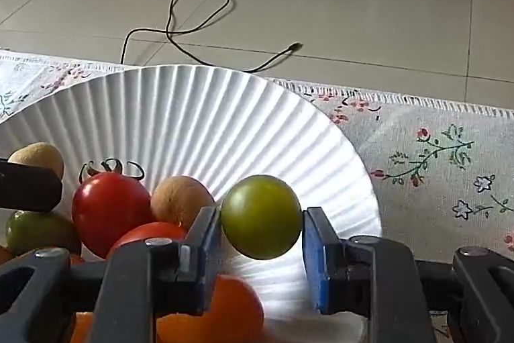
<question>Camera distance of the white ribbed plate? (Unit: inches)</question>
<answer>Estimated at 9.1 inches.</answer>
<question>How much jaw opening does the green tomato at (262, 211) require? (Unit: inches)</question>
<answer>I'd say 0.9 inches.</answer>
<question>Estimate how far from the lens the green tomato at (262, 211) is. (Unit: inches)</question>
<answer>Its depth is about 5.3 inches.</answer>
